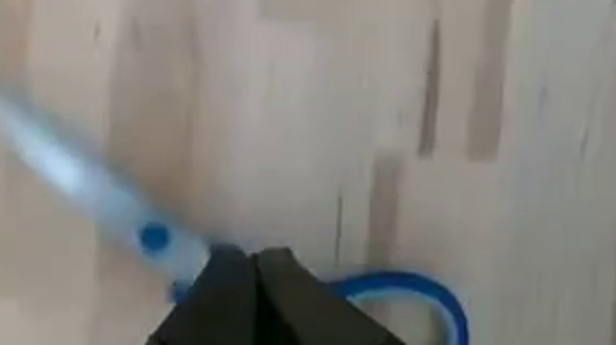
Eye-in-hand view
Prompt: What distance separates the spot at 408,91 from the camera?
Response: around 25.3cm

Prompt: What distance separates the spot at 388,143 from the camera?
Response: around 25.2cm

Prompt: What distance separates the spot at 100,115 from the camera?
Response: around 23.3cm

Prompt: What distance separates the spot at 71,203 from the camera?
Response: around 23.2cm

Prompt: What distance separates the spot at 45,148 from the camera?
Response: around 23.0cm

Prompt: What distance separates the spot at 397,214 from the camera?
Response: around 25.3cm

